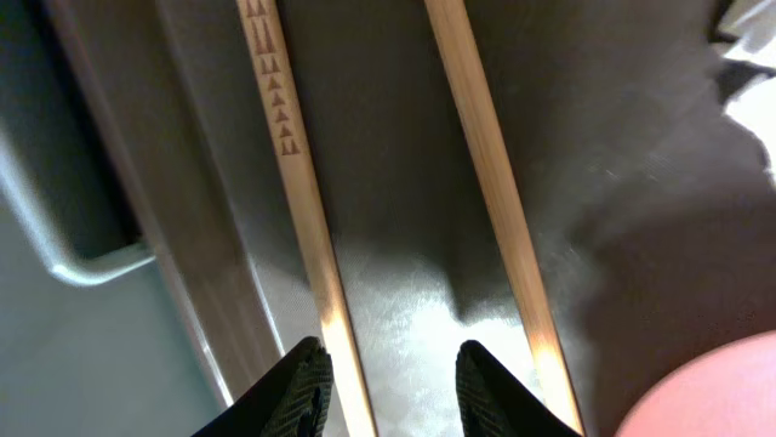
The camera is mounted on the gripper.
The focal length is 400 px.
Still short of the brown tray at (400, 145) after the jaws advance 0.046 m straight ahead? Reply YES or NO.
NO
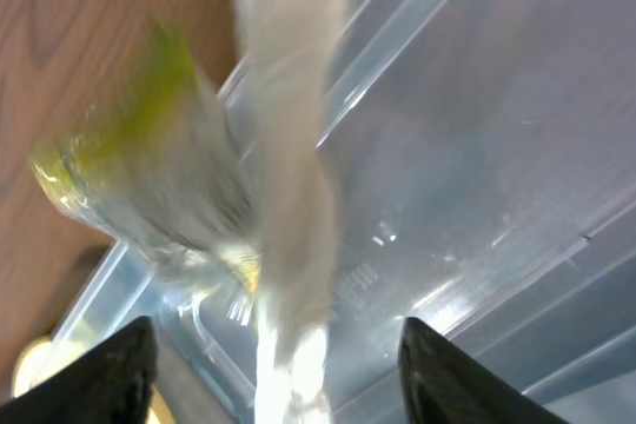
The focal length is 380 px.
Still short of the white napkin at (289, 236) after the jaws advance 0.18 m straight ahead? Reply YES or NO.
NO
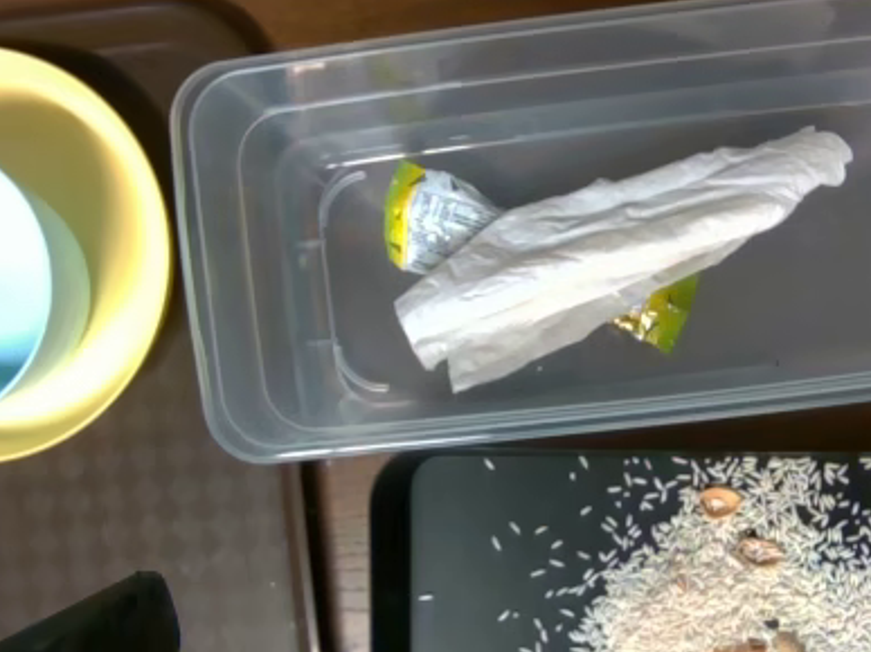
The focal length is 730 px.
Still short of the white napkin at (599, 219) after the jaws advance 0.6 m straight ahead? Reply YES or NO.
NO
